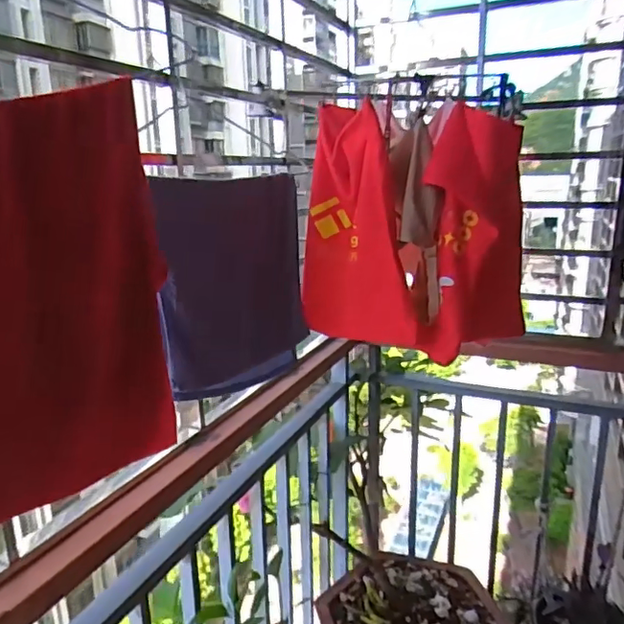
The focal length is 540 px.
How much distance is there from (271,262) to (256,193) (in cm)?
11.2

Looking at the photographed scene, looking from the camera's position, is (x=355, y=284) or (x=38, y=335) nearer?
(x=38, y=335)

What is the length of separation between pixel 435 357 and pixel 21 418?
1.796 feet

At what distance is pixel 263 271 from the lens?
2.900 feet

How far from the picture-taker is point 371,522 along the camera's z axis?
155.6cm

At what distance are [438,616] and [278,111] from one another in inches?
49.70

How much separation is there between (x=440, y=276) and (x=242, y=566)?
0.724m

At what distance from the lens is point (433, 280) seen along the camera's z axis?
2.675 feet

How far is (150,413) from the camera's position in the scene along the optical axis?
658 millimetres

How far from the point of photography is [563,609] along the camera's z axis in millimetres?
1326

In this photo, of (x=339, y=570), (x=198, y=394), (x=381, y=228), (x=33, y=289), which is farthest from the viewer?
(x=339, y=570)

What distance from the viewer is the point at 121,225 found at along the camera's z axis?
0.598 m

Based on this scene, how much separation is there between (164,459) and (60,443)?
0.899 feet

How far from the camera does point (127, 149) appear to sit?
23.16 inches

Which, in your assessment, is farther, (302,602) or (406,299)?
(302,602)

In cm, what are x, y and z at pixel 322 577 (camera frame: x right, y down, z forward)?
(2.9, 72.7, 148.2)

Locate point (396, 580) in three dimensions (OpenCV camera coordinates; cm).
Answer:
(22.7, 72.2, 145.8)

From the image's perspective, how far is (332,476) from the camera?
1466 millimetres

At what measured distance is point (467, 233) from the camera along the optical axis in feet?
2.603

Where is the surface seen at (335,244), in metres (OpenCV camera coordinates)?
(0.039, -0.109, 0.880)

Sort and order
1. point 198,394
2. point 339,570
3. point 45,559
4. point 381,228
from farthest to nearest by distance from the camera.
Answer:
point 339,570 → point 198,394 → point 381,228 → point 45,559

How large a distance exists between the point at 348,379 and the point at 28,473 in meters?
0.976
